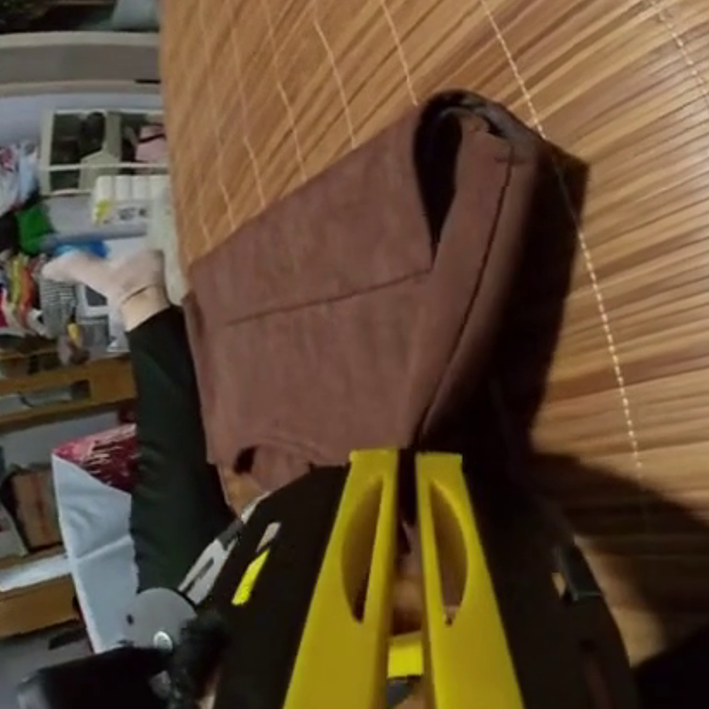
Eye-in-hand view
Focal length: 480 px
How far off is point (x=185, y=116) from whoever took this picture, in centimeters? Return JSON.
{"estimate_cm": 59.8}

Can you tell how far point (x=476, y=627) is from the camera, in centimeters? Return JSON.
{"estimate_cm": 6.7}

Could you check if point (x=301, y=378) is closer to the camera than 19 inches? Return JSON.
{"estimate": true}

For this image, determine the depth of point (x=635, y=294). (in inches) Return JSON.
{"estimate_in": 6.1}

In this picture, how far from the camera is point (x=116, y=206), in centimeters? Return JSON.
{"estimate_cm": 239.8}

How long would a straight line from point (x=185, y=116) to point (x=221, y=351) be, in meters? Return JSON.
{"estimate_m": 0.348}

